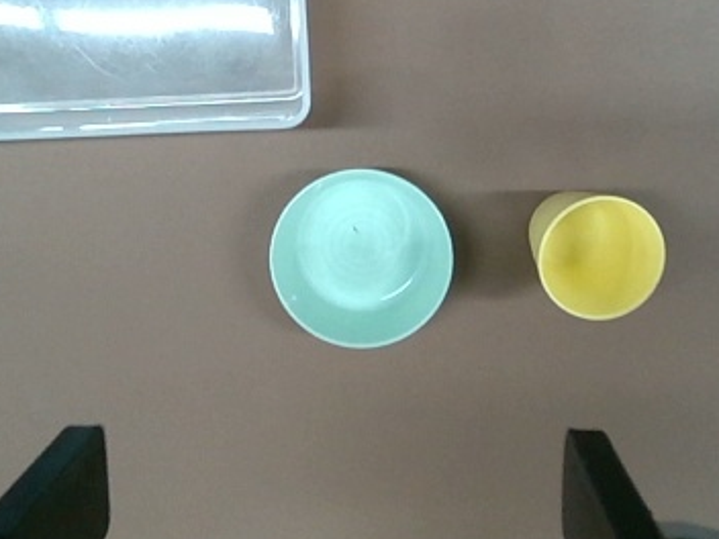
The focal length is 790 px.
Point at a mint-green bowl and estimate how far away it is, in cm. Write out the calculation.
Pixel: (362, 256)
Edges: (270, 259), (452, 259)
Apparent size = 452 − 270 = 182 px
True size ≈ 12.1 cm
Distance = focal length × true size ÷ apparent size = 790 × 12.1 ÷ 182 = 52.5 cm
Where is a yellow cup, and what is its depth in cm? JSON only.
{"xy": [597, 241], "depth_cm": 54.0}
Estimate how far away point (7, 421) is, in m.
0.573
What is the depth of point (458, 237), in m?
0.560
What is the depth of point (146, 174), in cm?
54.9
